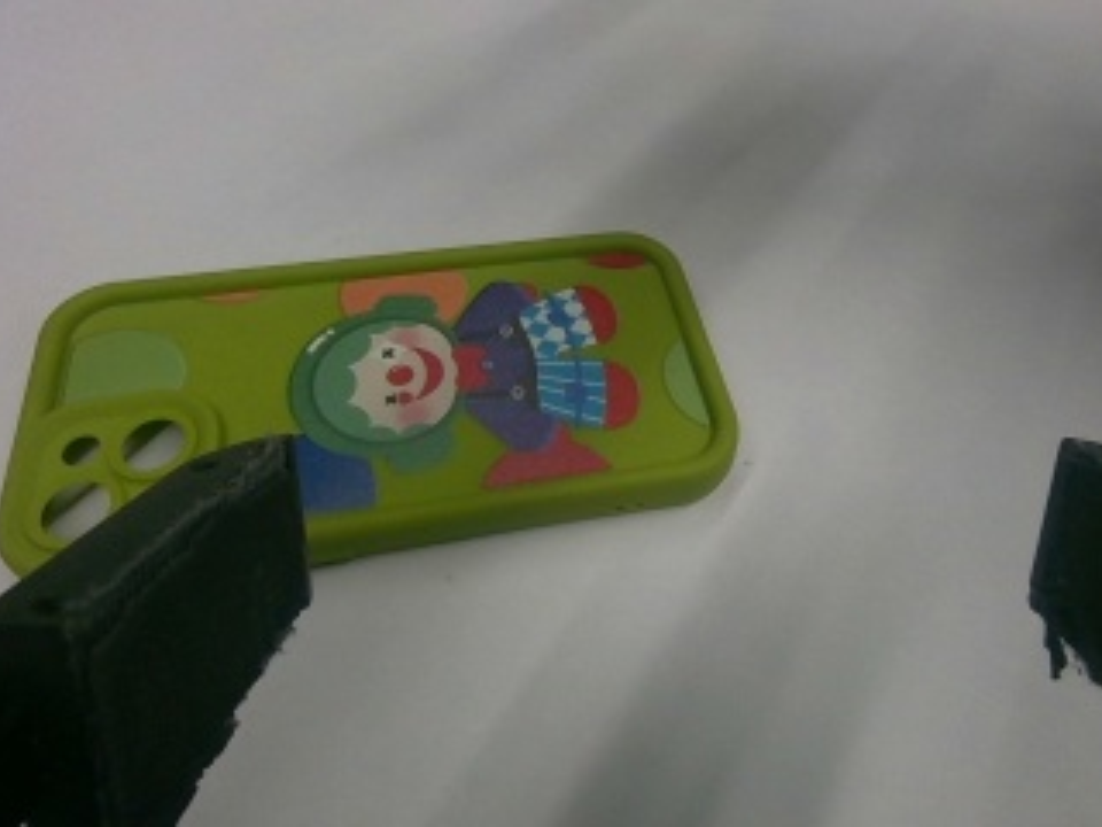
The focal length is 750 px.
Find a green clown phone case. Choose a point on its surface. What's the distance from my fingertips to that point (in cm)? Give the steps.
Where the fingertips would meet: pixel (670, 456), depth: about 11.2 cm
Green clown phone case: pixel (487, 384), depth: about 16.8 cm
Ahead = object depth - fingertip depth = 16.8 - 11.2 = 5.6 cm
Right of the fingertips: about -3.6 cm
Down from the fingertips: about -1.3 cm
Total distance = sqrt(ahead^2 + right^2 + down^2) = sqrt(5.6^2 + (-3.6)^2 + (-1.3)^2) = 6.8 cm
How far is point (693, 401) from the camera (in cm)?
16.9
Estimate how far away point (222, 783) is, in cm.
13.0
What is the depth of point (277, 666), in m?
0.141
